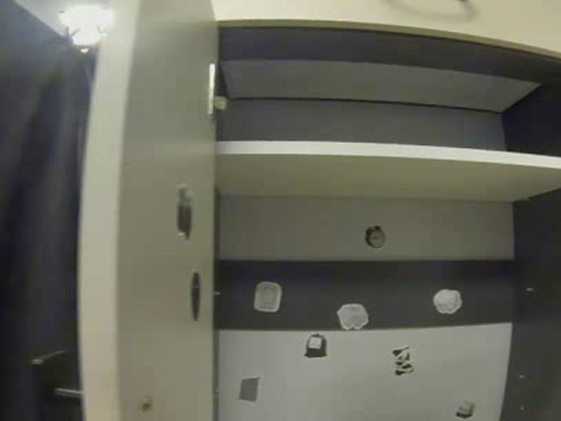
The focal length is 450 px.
Prompt: How much greater is the camera distance to the surface at (547, 348) than to the white shoe cabinet @ (381, 168)?
Response: 0.073 m

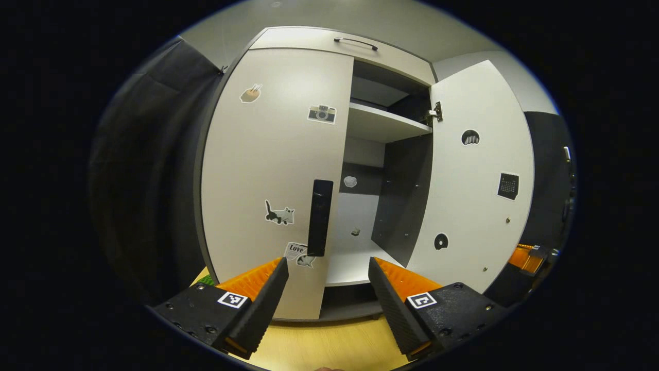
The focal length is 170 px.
Prompt: How much greater is the camera distance to the surface at (437, 172) than to the black vertical handle @ (319, 218)?
Response: 0.077 m

